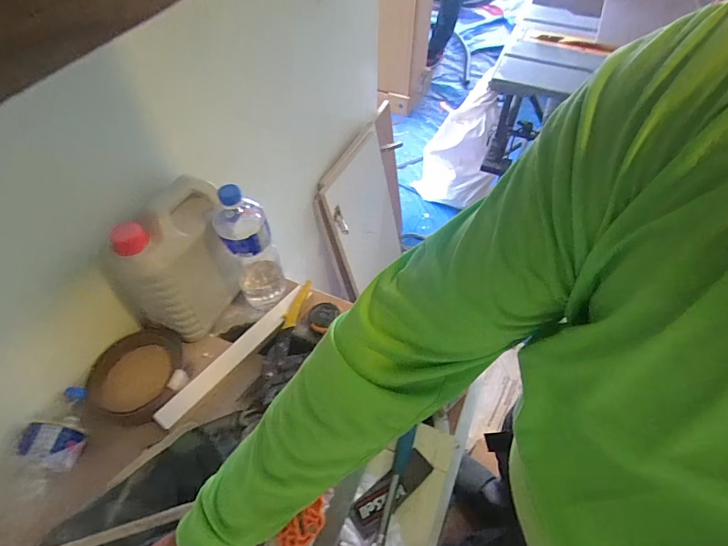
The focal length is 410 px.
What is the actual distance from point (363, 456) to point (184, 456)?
0.950 feet

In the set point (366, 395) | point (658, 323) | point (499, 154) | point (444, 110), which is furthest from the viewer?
point (444, 110)

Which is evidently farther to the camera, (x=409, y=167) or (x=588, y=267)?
(x=409, y=167)

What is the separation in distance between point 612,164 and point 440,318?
0.14 meters

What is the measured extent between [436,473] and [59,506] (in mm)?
499

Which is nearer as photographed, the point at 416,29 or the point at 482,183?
the point at 482,183

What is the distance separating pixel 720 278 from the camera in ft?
0.54

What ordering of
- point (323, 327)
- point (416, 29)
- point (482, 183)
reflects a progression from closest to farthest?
point (323, 327), point (482, 183), point (416, 29)

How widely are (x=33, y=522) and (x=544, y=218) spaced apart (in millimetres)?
670

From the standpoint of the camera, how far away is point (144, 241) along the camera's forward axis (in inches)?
22.03

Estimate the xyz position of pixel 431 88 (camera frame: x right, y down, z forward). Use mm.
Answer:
(431, -1170, 2576)

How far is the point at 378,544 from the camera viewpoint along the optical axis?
1.711 ft

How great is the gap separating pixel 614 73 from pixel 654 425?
177mm

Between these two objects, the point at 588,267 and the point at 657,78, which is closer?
the point at 657,78

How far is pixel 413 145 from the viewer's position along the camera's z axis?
90.94 inches

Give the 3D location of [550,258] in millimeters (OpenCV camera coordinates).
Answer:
(110, -9, 240)

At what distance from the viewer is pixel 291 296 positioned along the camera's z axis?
74.9 cm

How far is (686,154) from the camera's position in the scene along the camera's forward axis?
0.575 feet

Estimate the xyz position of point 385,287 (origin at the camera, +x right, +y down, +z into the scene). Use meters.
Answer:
(0.018, 0.012, 0.327)

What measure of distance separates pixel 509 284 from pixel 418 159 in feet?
7.19

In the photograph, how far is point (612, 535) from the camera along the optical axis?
24.7cm

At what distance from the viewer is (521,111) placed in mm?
1307

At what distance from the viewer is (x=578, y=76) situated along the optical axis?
1324mm
